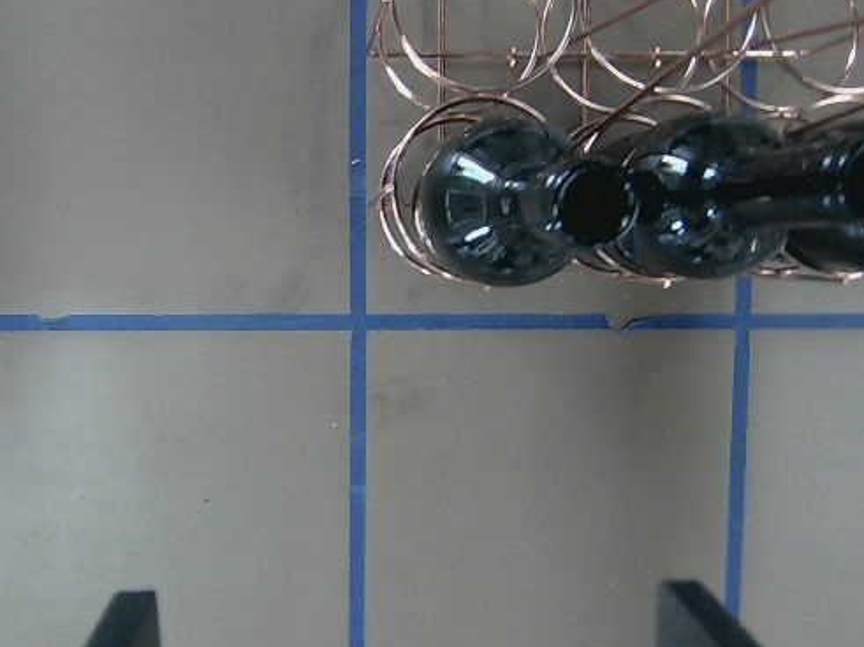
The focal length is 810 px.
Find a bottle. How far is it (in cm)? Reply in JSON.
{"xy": [507, 206], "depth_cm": 29.9}
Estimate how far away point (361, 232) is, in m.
0.490
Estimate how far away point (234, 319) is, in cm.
49.0
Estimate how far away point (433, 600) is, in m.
0.507
